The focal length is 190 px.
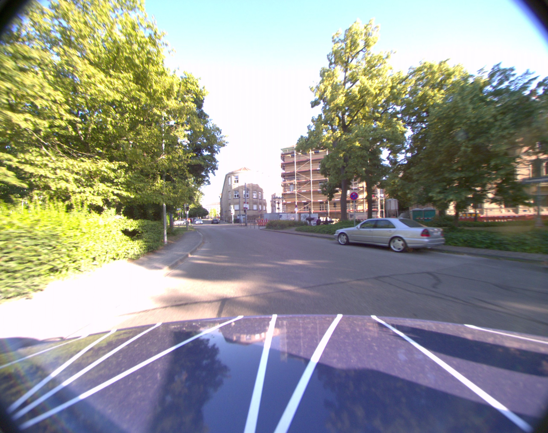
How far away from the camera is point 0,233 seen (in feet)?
11.6

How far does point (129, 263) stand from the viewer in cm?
677

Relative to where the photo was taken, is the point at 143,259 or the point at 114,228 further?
the point at 143,259

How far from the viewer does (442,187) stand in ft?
29.1

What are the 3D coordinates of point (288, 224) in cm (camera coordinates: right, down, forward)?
(171, 67, 2413)

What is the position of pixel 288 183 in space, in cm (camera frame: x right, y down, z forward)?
(278, -719, 3940)

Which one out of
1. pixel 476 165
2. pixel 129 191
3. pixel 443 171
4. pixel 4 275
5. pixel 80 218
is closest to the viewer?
pixel 4 275

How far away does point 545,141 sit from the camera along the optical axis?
6.82m

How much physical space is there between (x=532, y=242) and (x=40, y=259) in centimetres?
1446

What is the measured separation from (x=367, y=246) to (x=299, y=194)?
30683mm

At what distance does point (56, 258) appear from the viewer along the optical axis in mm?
4231

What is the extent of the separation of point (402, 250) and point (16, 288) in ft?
34.1

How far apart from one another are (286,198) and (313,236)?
84.5 ft

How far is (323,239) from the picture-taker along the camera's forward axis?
1366cm

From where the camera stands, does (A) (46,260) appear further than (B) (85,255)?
No

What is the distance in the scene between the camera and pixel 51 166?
19.6 feet

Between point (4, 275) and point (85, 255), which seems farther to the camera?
point (85, 255)

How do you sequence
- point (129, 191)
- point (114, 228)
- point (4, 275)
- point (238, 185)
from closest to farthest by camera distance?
1. point (4, 275)
2. point (114, 228)
3. point (129, 191)
4. point (238, 185)

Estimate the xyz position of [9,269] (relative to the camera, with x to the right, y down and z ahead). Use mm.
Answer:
(-4725, 905, 3420)

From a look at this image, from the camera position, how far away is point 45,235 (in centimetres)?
421

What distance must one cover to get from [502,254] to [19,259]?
540 inches

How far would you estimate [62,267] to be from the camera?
430cm

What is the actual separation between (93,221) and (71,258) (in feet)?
5.67
